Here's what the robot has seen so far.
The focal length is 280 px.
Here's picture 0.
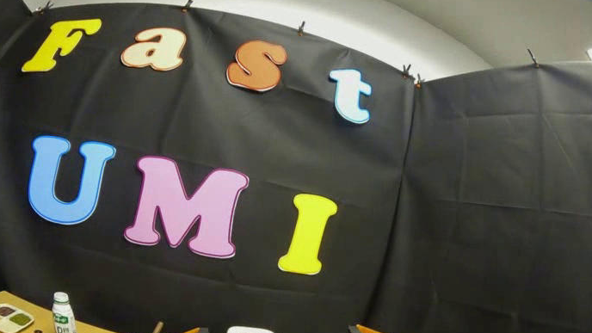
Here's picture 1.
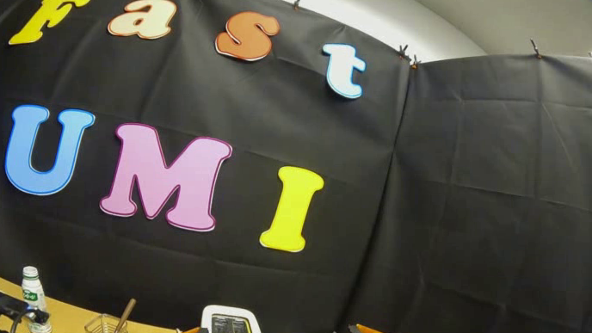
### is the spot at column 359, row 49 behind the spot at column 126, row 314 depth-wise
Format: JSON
{"answer": true}

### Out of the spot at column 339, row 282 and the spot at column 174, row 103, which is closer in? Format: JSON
{"answer": "spot at column 174, row 103"}

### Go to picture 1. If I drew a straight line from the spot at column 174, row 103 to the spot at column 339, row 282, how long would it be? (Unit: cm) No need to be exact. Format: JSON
{"answer_cm": 97}

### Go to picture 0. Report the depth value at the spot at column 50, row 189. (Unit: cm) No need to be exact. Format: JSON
{"answer_cm": 67}

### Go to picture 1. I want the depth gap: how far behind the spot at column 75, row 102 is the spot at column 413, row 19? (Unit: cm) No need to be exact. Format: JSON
{"answer_cm": 93}

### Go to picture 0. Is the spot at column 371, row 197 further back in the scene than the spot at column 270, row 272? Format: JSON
{"answer": true}

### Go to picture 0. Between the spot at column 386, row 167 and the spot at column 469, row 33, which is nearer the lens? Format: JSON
{"answer": "spot at column 386, row 167"}

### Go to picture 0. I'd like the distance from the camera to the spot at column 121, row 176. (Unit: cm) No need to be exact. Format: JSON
{"answer_cm": 80}

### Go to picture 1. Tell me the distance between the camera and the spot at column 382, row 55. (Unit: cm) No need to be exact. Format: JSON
{"answer_cm": 127}

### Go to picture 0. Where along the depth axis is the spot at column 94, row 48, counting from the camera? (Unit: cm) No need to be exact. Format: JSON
{"answer_cm": 84}

